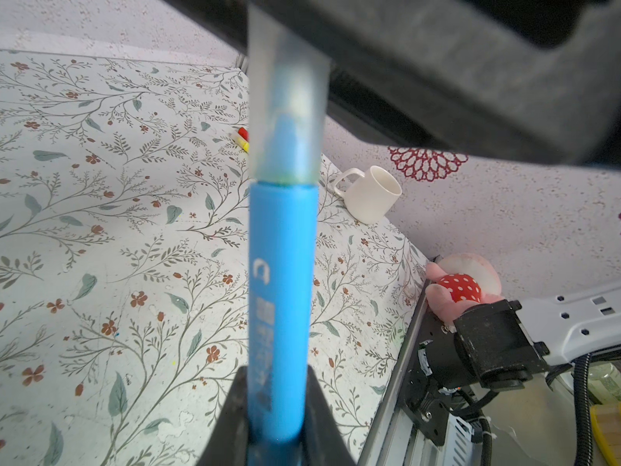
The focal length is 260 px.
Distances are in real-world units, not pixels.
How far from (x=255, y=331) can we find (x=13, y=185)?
0.369 m

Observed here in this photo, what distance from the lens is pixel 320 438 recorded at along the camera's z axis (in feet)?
0.205

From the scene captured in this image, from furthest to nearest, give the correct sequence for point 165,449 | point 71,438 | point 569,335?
point 569,335, point 165,449, point 71,438

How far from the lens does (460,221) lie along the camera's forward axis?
64.2 cm

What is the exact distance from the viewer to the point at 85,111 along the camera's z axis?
1.150ft

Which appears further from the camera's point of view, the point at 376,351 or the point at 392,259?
the point at 392,259

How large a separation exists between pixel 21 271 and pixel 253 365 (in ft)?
0.977

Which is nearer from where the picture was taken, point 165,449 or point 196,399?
point 165,449

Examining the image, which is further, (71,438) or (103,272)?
(103,272)

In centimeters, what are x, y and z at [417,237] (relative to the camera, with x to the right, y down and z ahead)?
(26.4, 1.0, 70.2)

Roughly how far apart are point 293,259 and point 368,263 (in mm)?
480

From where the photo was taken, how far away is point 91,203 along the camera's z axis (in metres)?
0.283

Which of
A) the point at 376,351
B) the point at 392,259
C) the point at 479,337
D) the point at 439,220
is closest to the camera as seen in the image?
the point at 479,337

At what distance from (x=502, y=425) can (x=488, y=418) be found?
35 mm

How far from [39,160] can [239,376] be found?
383 mm

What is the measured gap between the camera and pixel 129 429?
20.1cm

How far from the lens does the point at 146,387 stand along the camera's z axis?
22.2cm

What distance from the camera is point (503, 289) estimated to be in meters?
0.647

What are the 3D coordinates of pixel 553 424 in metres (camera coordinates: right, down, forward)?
(0.430, 0.320, 0.533)

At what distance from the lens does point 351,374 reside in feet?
1.168

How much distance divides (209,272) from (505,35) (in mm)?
326

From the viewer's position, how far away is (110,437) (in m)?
0.192

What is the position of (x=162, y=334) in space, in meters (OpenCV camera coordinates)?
(-0.153, 0.098, 0.252)
